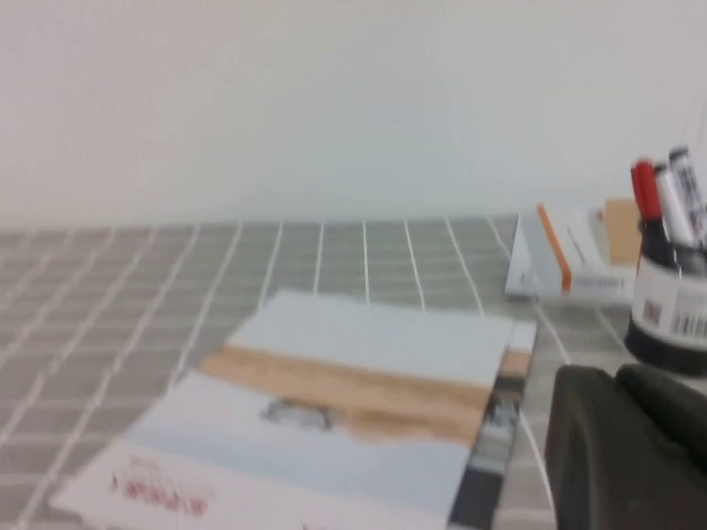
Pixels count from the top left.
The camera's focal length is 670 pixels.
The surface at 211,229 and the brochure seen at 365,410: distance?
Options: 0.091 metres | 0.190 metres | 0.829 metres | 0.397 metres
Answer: 0.397 metres
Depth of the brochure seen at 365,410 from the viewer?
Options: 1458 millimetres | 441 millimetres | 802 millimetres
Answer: 441 millimetres
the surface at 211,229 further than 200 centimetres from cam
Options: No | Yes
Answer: No
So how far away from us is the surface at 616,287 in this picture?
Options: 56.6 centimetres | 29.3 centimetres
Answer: 56.6 centimetres
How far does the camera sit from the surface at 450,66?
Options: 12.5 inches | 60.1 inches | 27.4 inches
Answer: 27.4 inches
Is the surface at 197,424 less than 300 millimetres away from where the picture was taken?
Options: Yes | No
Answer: No
